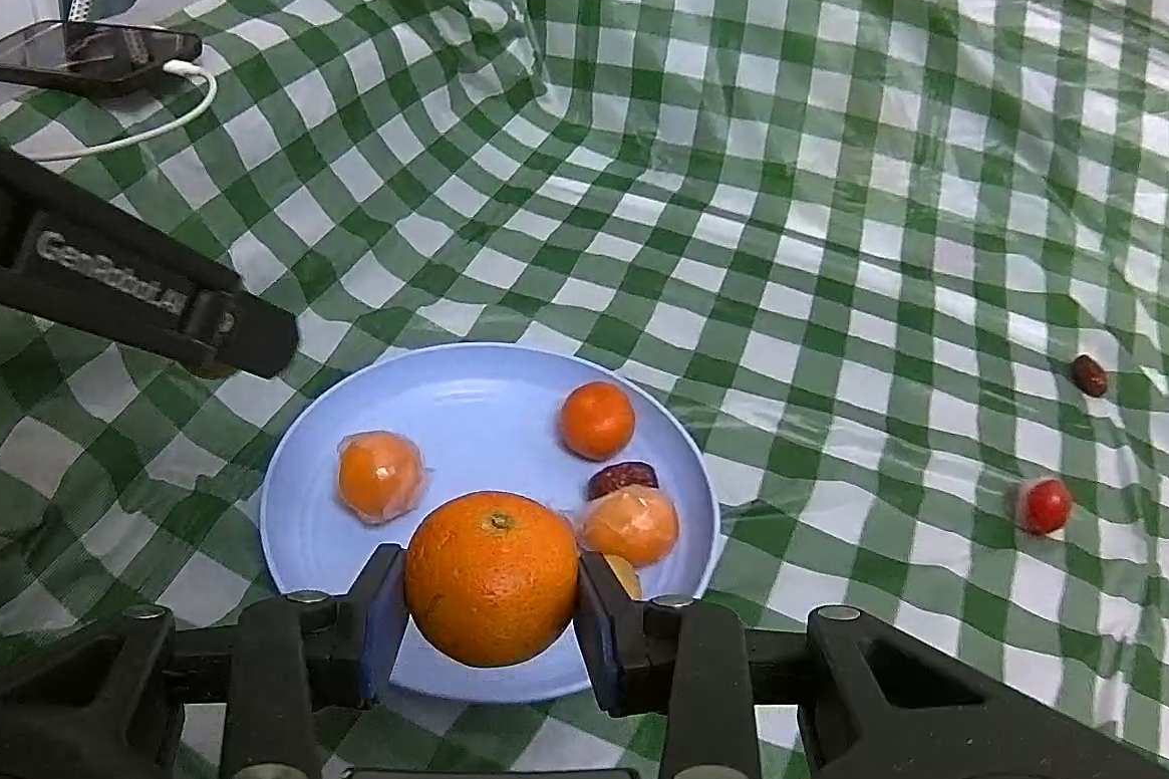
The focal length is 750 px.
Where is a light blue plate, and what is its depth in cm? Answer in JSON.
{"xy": [479, 409], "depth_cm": 38.2}
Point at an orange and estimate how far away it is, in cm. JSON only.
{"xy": [490, 567], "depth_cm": 12.7}
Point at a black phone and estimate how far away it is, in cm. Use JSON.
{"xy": [94, 59], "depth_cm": 35.1}
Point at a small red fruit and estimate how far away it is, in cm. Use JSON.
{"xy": [1042, 504], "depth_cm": 31.1}
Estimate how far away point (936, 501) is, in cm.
34.0
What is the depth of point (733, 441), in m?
0.375
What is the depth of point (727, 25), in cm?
54.6
